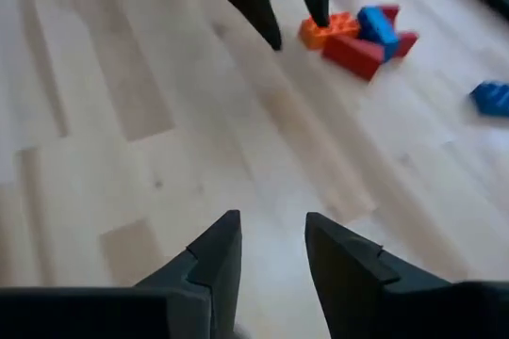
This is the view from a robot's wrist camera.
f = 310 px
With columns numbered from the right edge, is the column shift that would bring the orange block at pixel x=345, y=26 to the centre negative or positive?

positive

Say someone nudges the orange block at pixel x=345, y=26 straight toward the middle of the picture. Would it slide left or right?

left

